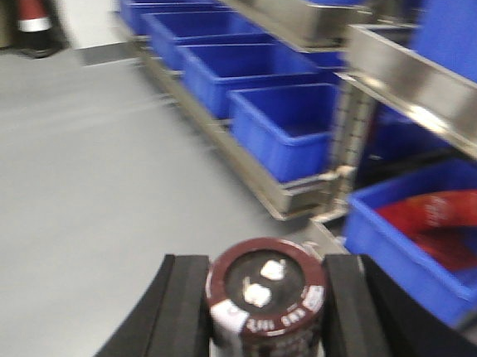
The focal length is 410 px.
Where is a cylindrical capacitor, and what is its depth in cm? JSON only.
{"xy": [266, 283], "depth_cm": 11.2}
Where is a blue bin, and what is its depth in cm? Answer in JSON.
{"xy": [266, 130], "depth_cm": 124.0}
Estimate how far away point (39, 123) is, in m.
2.00
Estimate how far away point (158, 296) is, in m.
0.10
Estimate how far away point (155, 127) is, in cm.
203.1
